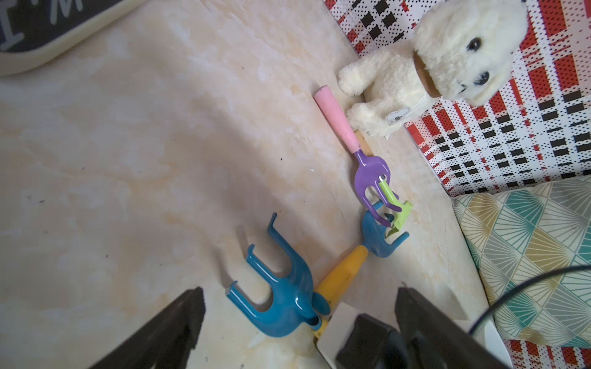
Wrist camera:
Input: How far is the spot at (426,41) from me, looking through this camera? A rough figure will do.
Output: 26 centimeters.
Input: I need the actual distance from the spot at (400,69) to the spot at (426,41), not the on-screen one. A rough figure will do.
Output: 5 centimeters.
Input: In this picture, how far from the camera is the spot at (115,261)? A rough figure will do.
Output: 14 centimeters.
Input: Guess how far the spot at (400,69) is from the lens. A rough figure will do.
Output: 30 centimeters.
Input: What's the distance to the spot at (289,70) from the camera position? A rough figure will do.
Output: 29 centimeters.
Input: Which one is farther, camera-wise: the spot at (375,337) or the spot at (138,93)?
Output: The spot at (138,93).
